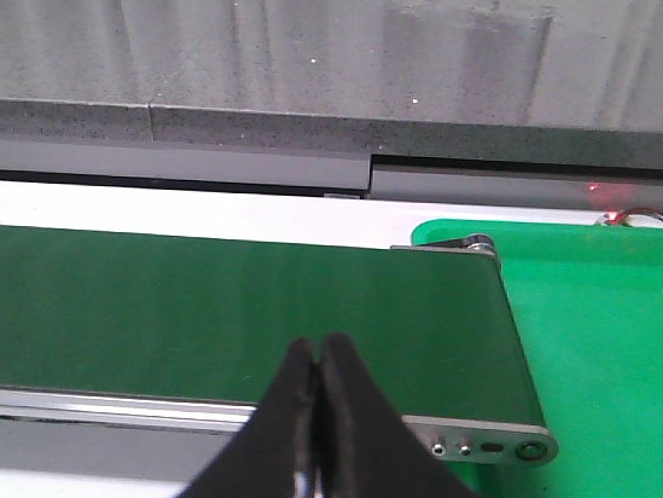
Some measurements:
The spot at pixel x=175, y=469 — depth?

35.7cm

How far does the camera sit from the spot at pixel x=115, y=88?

61.0cm

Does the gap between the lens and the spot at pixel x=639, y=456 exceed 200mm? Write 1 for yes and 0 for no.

1

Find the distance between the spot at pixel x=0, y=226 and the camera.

44.2cm

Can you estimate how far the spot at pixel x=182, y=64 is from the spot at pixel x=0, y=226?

31.8cm

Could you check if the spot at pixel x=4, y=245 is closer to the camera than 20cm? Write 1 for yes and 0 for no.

0

